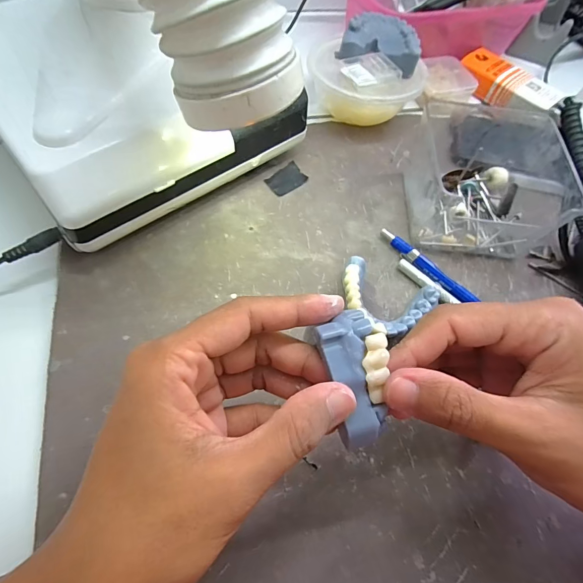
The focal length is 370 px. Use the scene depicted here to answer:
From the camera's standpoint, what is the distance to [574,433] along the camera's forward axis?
0.441 feet

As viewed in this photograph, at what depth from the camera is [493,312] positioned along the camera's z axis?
0.16 metres

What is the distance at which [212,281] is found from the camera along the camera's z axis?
254 mm

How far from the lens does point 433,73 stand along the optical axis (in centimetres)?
38.7

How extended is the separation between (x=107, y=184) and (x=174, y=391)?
147 millimetres

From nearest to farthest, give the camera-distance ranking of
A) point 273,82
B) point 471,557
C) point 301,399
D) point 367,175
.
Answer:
1. point 301,399
2. point 273,82
3. point 471,557
4. point 367,175

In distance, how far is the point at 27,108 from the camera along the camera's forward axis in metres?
0.21

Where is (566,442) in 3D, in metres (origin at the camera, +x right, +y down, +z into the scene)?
(0.097, 0.054, 0.133)

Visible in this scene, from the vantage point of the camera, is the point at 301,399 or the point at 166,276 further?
the point at 166,276

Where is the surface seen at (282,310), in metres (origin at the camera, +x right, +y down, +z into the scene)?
(-0.004, 0.008, 0.156)

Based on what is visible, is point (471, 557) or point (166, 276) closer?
point (471, 557)

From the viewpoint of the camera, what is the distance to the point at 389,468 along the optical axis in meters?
0.21

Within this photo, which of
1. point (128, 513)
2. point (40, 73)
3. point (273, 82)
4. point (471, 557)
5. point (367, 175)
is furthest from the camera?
point (367, 175)

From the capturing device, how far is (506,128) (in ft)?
0.96

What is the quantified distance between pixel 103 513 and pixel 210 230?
197mm

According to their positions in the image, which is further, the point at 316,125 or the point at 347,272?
the point at 316,125

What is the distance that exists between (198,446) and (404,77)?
0.33m

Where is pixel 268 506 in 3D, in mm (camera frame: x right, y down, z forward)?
(-12, 113, 191)

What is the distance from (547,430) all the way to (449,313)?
0.176 ft

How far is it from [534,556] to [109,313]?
27.6 cm

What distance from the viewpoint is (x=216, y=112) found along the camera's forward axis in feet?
0.55

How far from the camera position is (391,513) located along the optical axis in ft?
0.65

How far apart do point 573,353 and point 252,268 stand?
184 mm
